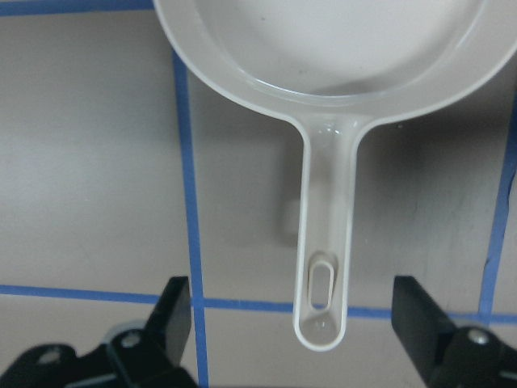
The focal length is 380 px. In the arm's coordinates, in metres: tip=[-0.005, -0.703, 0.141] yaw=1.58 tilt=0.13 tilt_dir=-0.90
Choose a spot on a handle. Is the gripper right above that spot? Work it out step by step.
Handle: at (331, 137)
Spot straight below the gripper: (298, 224)
Offset right in the image ≈ 0.018 m
Offset up in the image ≈ 0.050 m
Image right, in the arm's axes = (cos(yaw), sin(yaw)) = (cos(1.58), sin(1.58)) = (-0.009, 1.000)
Image up, in the arm's axes = (-sin(yaw), cos(yaw)) = (-1.000, -0.009)
Move = offset right · image right + offset up · image up = 0.018 · (-0.009, 1.000) + 0.050 · (-1.000, -0.009) = (-0.050, 0.018) m
Goal = tip + move = (-0.005, -0.703) + (-0.050, 0.018) = (-0.055, -0.685) m
Distance to move = √((-0.050)² + 0.018²) = 0.053 m
Lined up (within 0.02 m)? 0.053 ≥ 0.02, so no
